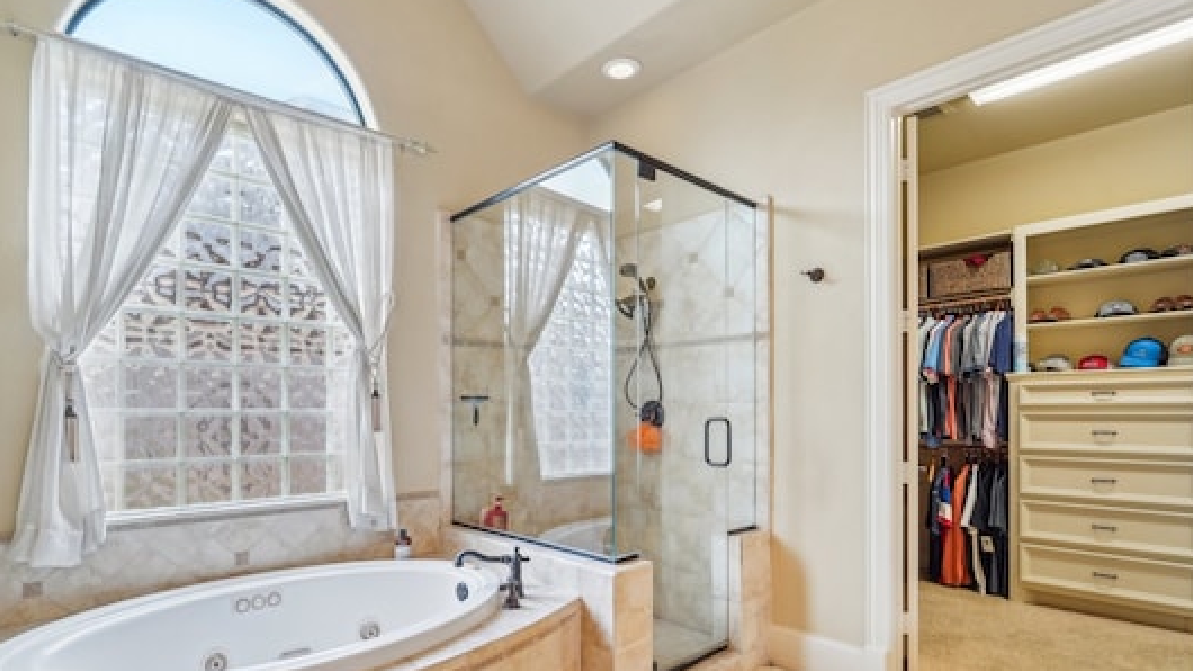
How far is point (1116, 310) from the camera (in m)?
3.349
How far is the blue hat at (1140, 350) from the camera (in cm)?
320.3
